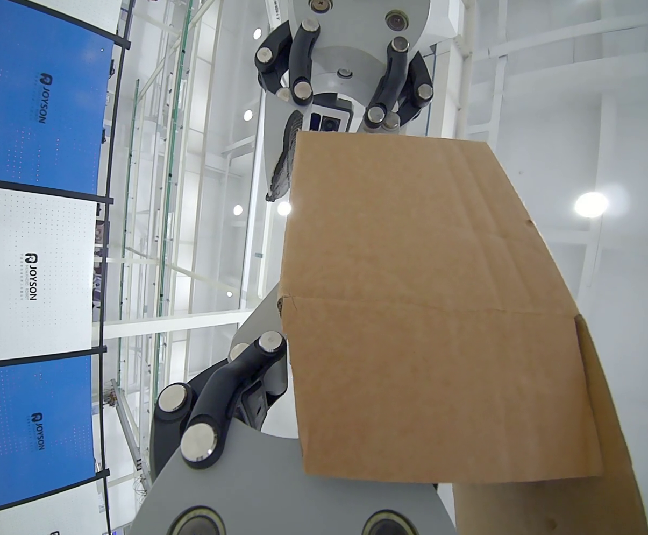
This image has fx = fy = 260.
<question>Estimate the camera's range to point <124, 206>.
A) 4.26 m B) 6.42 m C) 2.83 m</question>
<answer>A)</answer>
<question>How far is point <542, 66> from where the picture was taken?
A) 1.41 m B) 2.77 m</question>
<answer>B)</answer>
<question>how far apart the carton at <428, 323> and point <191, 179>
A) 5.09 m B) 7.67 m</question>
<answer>A)</answer>
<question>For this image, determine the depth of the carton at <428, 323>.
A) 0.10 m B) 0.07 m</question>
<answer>B)</answer>
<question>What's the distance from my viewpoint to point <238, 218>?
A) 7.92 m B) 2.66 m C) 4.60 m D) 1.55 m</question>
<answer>C)</answer>
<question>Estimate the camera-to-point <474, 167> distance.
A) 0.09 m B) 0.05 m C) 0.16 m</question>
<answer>A)</answer>
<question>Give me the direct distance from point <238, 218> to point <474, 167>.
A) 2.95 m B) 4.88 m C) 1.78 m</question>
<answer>B)</answer>
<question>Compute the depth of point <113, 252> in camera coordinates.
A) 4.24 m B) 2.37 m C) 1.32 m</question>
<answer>A)</answer>
